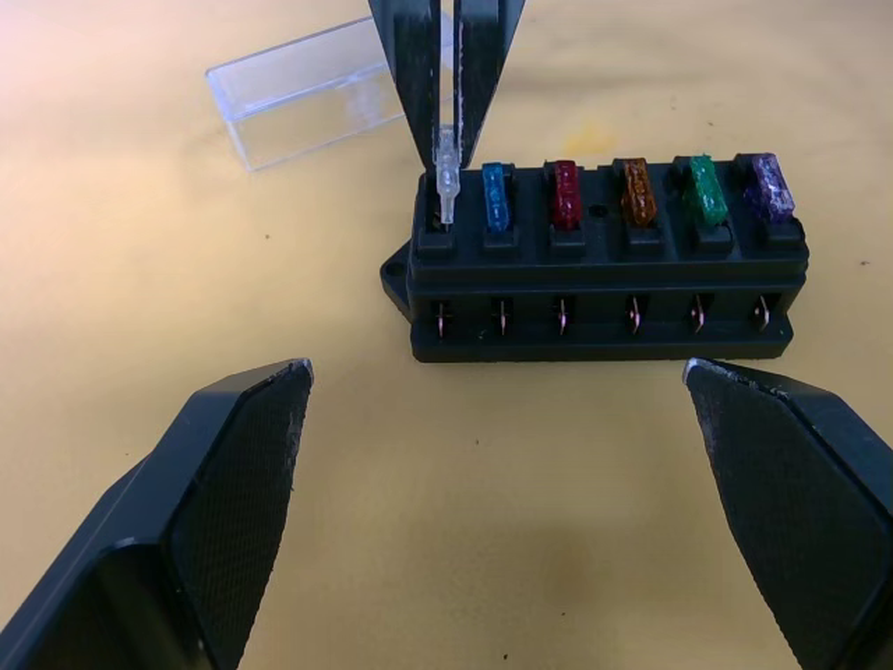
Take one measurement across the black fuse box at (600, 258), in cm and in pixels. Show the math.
True size: about 10.6 cm
Endpoints: (387, 261), (806, 256)
Size in pixels = sqrt((806 - 387)^2 + (261 - 256)^2) = 419 px
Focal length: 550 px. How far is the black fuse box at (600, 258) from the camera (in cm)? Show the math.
Distance from the camera = focal length * true size / size in pixels = 550 * 10.6 / 419 = 13.9 cm
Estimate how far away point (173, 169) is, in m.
0.192
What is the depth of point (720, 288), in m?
0.133
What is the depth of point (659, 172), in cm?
14.5
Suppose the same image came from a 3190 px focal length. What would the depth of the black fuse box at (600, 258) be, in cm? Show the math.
Distance from the camera = focal length * true size / size in pixels = 3190 * 10.6 / 419 = 80.7 cm
